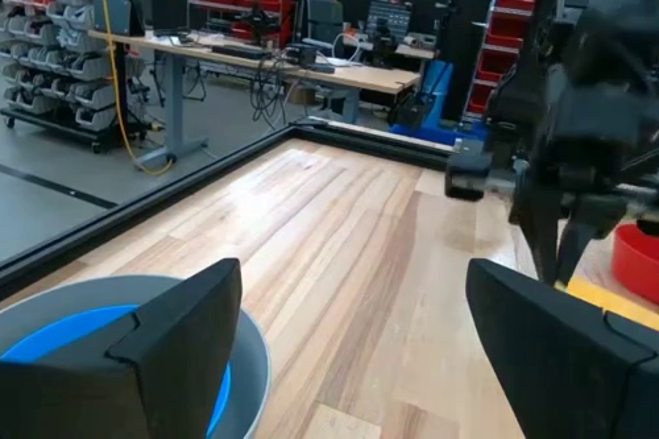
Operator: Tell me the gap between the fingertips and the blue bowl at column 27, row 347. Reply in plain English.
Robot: It's 19.1 cm.
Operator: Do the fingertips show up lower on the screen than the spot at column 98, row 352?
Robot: No.
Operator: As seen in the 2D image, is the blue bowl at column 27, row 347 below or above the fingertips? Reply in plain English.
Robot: In the 2D image, the blue bowl at column 27, row 347 is below the fingertips.
